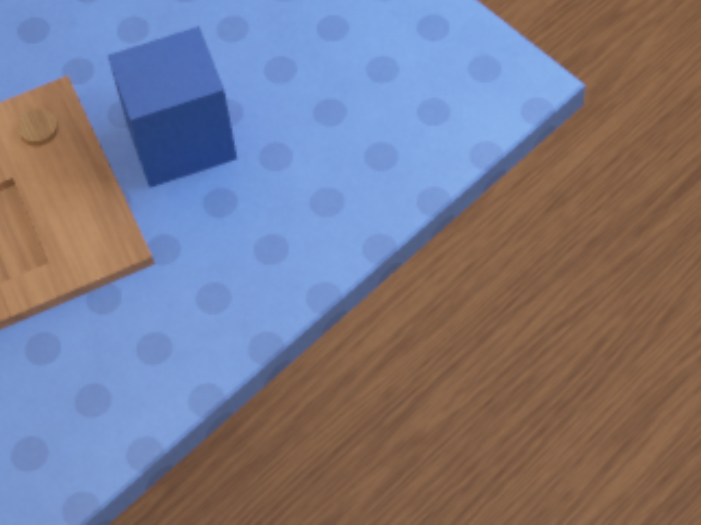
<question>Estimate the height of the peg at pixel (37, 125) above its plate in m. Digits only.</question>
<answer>0.006</answer>
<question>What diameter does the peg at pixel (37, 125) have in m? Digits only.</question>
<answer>0.027</answer>
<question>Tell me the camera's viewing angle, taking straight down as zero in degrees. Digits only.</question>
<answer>28</answer>
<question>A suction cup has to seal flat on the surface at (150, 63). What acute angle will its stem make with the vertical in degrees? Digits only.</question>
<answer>0</answer>
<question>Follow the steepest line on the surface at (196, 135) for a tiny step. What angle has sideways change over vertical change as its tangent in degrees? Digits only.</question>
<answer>0</answer>
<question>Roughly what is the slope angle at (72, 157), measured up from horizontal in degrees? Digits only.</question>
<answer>0</answer>
